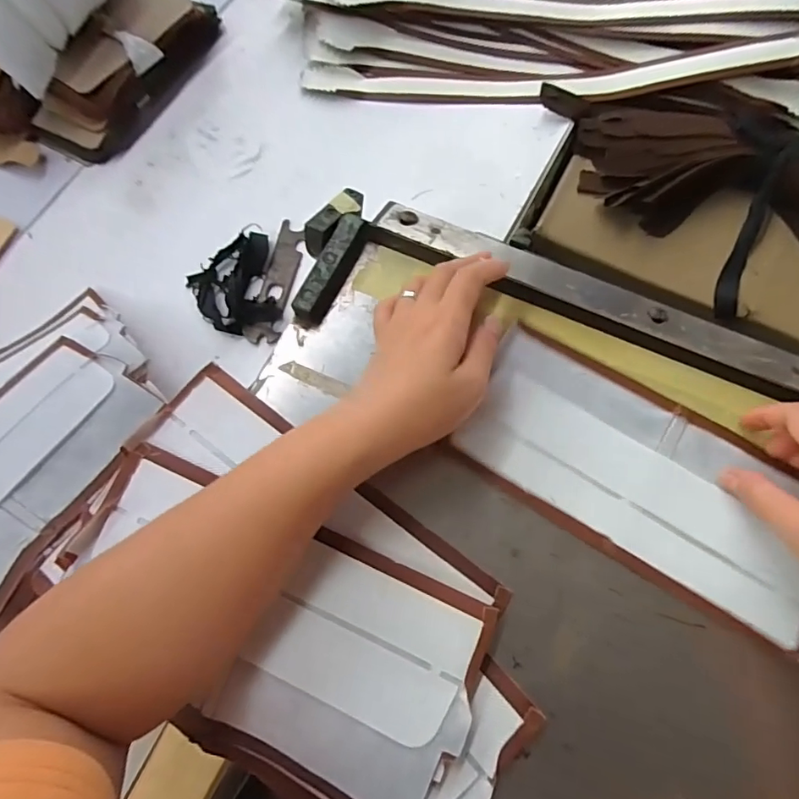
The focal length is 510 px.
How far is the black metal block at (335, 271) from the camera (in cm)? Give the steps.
Opposite edges: (360, 216), (299, 325)
Physical size ≈ 8.6 cm
Size in the image = √((360 - 299)² + (325 - 216)²) = 125 px
Distance = focal length × physical size / size in the image = 510 × 8.6 / 125 = 35.1 cm
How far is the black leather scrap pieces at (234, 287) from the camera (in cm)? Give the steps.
Opposite edges: (240, 232), (274, 323)
Physical size ≈ 9.2 cm
Size in the image = √((274 - 240)² + (323 - 232)²) = 97 px
Distance = focal length × physical size / size in the image = 510 × 9.2 / 97 = 48.4 cm
